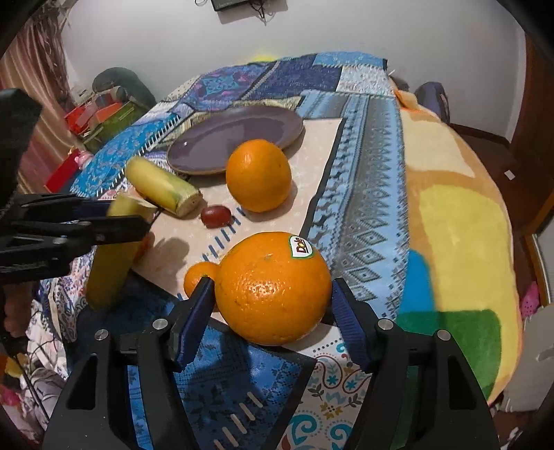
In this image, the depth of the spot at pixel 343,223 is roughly one hundred sixty-nine millimetres.
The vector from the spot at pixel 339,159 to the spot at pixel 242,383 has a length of two hundred twenty-eight millimetres.
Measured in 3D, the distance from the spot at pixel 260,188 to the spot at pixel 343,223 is seventy-three millimetres.
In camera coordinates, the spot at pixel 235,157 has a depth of one hundred sixty-nine millimetres.
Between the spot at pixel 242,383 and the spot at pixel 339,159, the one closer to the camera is the spot at pixel 242,383.
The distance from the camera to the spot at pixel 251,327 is ninety-four millimetres.
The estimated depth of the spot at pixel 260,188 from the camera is one hundred seventy-two millimetres.
